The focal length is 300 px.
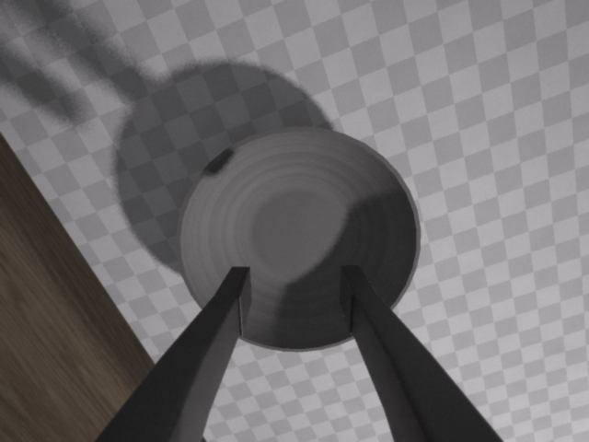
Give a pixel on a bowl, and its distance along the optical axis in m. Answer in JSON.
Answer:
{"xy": [298, 231], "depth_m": 0.243}

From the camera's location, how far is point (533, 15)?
0.201 metres

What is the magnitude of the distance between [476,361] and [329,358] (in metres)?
0.146

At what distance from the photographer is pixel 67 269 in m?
0.927

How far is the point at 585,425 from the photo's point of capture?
32.8cm

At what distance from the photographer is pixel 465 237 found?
252mm

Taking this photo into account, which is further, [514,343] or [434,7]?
[514,343]

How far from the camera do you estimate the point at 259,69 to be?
8.19 inches

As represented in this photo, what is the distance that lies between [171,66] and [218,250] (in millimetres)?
135

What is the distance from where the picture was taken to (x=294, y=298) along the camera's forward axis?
256 mm

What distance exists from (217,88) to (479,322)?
30.5 cm

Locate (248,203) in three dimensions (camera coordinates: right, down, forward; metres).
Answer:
(-0.036, -0.014, 0.233)

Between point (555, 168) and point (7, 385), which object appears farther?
point (7, 385)

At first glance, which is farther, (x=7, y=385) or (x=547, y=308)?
(x=7, y=385)

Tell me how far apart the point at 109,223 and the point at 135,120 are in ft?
0.283

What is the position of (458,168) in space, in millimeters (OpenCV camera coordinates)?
(129, -41, 234)

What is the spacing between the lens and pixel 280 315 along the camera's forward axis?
0.250 metres

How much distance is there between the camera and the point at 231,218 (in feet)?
0.764
